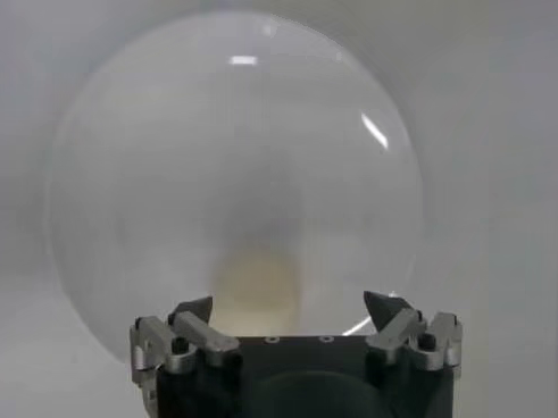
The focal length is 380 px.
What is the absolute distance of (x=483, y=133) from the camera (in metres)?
0.396

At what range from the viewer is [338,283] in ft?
1.157

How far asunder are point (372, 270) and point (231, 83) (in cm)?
21.4

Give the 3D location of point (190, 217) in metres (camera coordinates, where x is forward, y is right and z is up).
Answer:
(0.319, -0.075, -0.007)

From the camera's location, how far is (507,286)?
0.408 meters

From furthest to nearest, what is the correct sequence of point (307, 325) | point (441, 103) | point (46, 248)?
point (441, 103) > point (307, 325) > point (46, 248)

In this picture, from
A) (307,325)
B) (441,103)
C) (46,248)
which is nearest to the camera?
(46,248)

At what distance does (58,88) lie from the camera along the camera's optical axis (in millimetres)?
295

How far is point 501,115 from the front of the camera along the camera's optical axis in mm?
401

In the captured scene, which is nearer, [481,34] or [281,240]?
[281,240]

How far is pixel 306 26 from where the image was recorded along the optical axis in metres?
0.345

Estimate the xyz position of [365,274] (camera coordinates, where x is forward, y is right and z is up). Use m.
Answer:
(0.358, 0.082, -0.062)

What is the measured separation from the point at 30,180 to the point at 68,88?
7.9 centimetres

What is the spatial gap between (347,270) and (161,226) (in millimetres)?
172

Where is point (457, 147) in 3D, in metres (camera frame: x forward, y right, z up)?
(0.388, 0.183, 0.063)

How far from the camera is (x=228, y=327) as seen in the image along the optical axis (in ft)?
1.055

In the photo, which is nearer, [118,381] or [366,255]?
[118,381]

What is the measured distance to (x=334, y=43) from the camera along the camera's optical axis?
0.352m

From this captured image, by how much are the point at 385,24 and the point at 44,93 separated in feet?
1.015

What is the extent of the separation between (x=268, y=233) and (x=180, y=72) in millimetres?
154

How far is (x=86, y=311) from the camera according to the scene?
29.6 cm

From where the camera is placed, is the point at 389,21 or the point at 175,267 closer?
the point at 175,267

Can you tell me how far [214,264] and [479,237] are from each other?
0.277 metres
